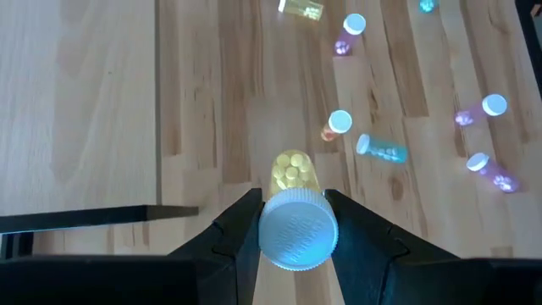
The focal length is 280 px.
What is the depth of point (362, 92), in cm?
39.7
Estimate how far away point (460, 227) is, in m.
0.369
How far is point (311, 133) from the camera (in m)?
0.381
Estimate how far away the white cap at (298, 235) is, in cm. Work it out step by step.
Actual span ~ 2.6 cm
Opposite edges: (298, 188), (298, 270)
Apparent span = 270 - 188 = 82 px
Depth = focal length * actual span / apparent span = 280 * 2.6 / 82 = 8.9 cm
